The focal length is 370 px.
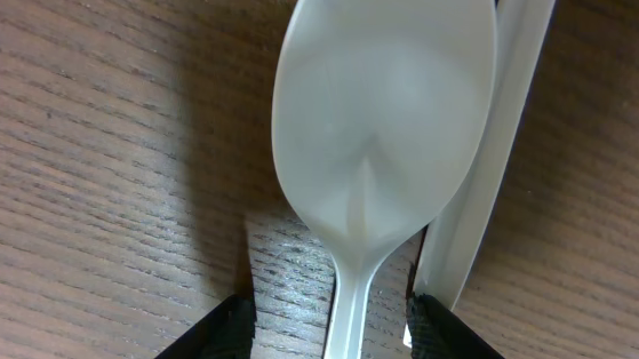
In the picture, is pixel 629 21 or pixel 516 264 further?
pixel 516 264

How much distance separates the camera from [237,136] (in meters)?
0.08

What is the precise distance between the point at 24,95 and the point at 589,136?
0.388 ft

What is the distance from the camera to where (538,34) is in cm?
7.1

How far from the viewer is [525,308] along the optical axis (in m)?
0.10

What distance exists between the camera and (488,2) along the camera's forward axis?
0.06 m

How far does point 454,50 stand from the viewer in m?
0.07

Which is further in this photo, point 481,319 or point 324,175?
point 481,319

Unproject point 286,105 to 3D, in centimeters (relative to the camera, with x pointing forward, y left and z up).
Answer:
(7.0, 0.6, 1.4)

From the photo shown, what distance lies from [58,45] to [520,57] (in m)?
0.09

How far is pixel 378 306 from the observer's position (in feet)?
0.32

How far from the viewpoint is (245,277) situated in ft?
0.30

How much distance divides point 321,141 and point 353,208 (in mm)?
16

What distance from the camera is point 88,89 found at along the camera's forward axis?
75 mm

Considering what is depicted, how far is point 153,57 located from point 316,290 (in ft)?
0.21

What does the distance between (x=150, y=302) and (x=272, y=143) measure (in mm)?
57

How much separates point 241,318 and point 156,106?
5.2 centimetres

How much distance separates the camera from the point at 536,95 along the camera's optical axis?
0.248 ft

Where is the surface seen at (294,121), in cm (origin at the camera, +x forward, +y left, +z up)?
(7.1, 0.5, 1.1)

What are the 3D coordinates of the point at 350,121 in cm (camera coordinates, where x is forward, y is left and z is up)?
(7.1, -0.6, 1.1)

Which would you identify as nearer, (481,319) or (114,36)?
(114,36)
